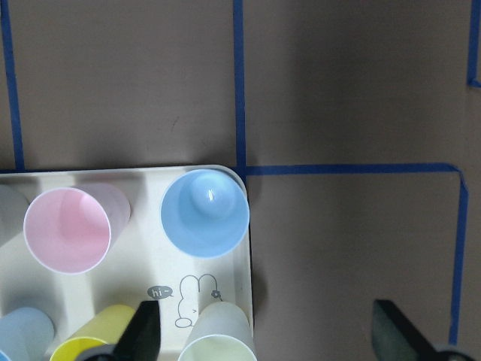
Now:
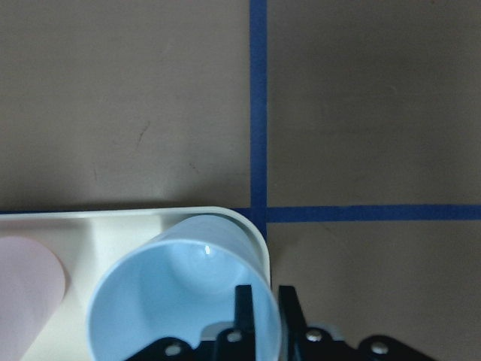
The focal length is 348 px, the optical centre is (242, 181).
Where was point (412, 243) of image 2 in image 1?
[331, 186]
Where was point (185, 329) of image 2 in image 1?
[200, 228]
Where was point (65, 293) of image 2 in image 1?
[130, 218]
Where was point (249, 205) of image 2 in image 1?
[235, 165]
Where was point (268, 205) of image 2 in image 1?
[246, 165]
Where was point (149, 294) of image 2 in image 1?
[181, 209]
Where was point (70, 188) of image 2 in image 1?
[133, 155]
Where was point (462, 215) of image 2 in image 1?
[359, 170]
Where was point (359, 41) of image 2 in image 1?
[296, 71]
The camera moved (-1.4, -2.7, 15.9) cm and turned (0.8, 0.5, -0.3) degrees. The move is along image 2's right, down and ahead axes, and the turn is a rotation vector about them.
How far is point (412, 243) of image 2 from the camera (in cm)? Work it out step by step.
Same point in image 1: (331, 186)
Lens distortion: small
With the camera's turn undone = (331, 186) rotated by (-0.8, -0.5, 0.3) degrees = (328, 191)
Parallax in x = 328 − 412 = -84 px
Pixels from centre = 328 − 242 = 86 px
Depth = (focal length × move right − pixels from centre × move ahead) / parallax = (348 × (-1.4) − 86 × 15.9) / (-84) = (-487.2 − 1367.4) / (-84) = -1854.6 / (-84) = 22.1 cm
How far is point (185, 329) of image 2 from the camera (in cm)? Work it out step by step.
Same point in image 1: (200, 228)
Lens distortion: small
With the camera's turn undone = (200, 228) rotated by (-0.8, -0.5, 0.3) degrees = (197, 233)
Parallax in y = 233 − 329 = -96 px
Pixels from centre = 233 − 181 = 52 px
Depth = (focal length × move down − pixels from centre × move ahead) / parallax = (348 × (-2.7) − 52 × 15.9) / (-96) = (-939.6 − 826.8) / (-96) = -1766.4 / (-96) = 18.4 cm
